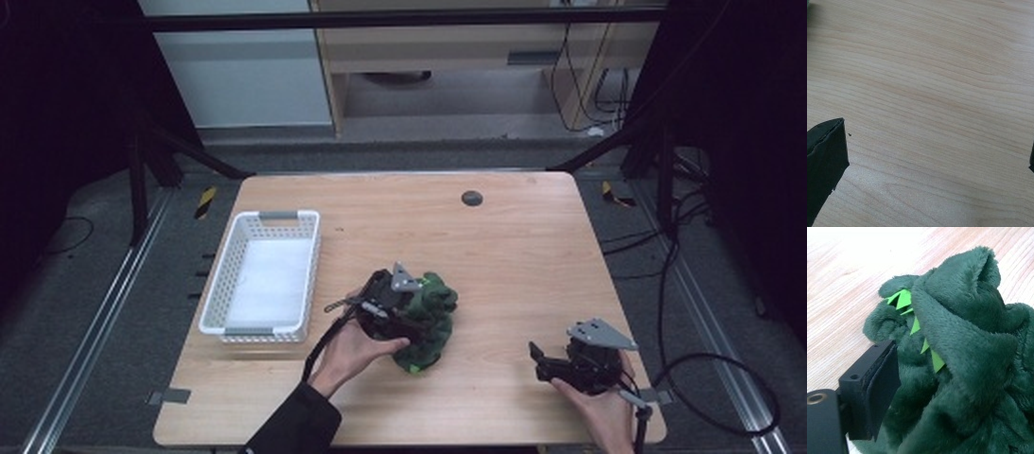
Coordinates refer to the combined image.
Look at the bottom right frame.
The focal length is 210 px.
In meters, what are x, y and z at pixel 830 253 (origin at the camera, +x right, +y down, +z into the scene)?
(-0.102, -0.099, 0.249)

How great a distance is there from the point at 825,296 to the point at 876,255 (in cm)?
7.1

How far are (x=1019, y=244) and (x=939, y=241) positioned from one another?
0.308ft

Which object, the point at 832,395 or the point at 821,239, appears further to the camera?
the point at 821,239

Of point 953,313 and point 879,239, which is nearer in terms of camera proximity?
point 953,313

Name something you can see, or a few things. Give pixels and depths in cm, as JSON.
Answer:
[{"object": "toy", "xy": [963, 369], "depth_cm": 7.7}]

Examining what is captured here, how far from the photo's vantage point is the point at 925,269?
0.739ft

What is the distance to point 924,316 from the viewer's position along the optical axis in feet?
0.29

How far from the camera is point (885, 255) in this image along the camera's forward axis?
239 millimetres

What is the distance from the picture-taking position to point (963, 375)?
0.08 m

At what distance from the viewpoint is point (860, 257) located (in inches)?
9.50

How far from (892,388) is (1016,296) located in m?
0.17

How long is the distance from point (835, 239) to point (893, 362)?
0.741ft

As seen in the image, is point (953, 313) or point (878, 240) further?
point (878, 240)

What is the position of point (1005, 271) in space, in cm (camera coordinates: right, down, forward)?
(9.2, -7.4, 21.2)

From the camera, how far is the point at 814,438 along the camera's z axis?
0.168 feet

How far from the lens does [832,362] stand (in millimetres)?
194

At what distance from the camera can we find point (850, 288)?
0.23 m
